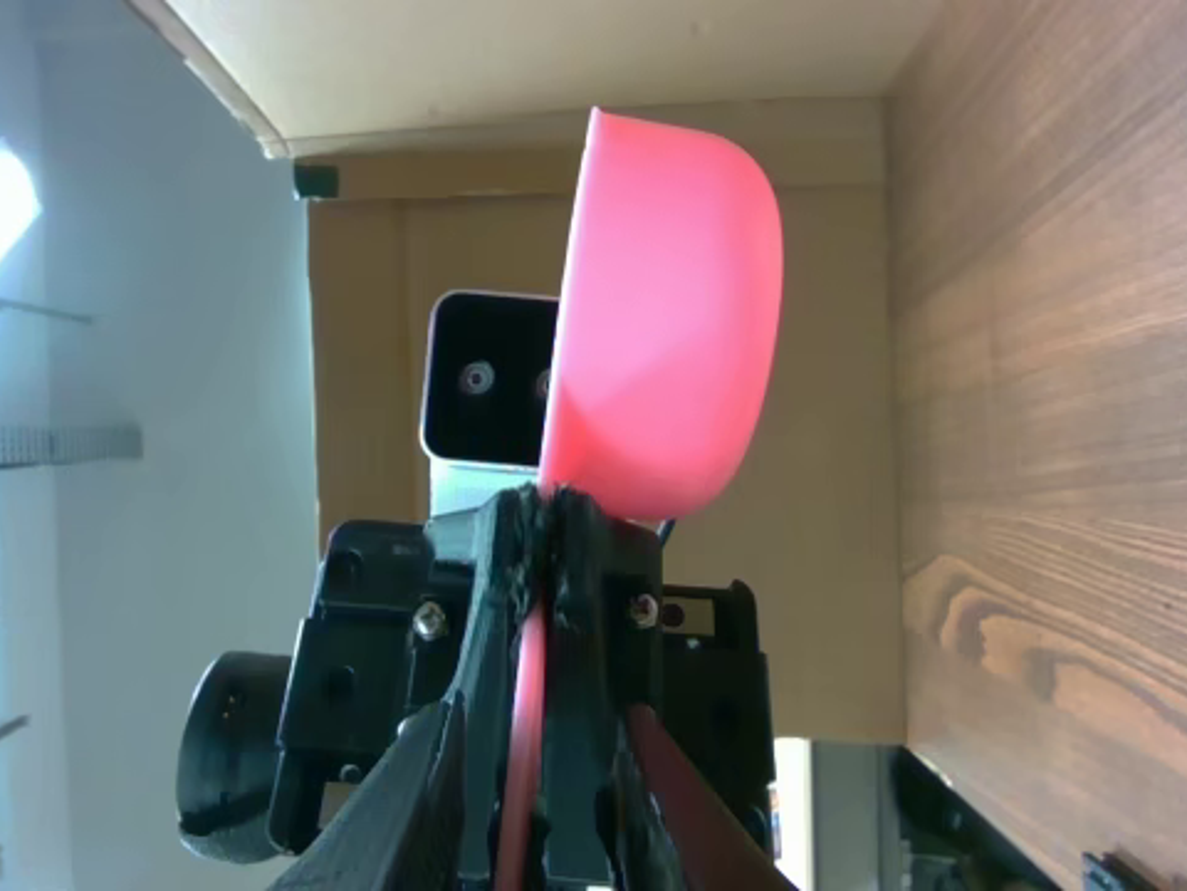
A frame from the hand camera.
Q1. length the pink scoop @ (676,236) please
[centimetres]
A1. It's about 6.1 centimetres long.

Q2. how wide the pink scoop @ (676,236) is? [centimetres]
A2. Roughly 3.2 centimetres.

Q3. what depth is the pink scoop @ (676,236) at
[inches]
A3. Roughly 4.6 inches.

